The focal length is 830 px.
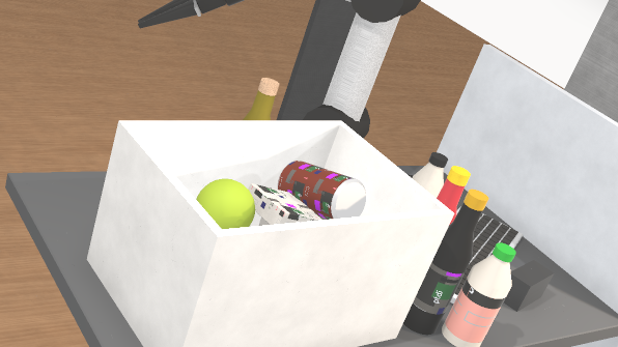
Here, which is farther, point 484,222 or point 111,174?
point 484,222

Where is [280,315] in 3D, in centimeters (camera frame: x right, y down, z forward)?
(-3.5, 17.6, 102.6)

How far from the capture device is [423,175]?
142.6 centimetres

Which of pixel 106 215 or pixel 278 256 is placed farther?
pixel 106 215

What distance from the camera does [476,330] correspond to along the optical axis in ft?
4.05

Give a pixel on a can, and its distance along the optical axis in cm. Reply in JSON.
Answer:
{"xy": [324, 190], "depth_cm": 113.3}

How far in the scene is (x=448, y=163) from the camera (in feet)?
5.98

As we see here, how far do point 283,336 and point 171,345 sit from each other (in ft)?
0.51

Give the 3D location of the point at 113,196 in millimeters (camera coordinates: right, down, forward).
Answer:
(-255, 30, 1073)

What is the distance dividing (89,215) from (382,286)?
1.493 feet

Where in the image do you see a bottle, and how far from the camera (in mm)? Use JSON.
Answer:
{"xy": [446, 267], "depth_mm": 1198}

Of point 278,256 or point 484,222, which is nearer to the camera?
point 278,256

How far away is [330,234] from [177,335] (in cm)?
21.5

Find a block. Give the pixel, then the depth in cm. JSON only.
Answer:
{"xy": [528, 285], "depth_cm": 137.9}

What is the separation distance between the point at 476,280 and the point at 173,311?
1.544 ft

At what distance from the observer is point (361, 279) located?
1084 millimetres

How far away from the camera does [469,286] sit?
4.014ft

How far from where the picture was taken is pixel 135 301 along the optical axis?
103.8 cm

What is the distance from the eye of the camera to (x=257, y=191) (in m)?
1.09

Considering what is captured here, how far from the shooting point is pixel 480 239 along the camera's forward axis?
5.106ft

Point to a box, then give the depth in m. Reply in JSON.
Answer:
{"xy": [280, 206], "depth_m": 1.062}
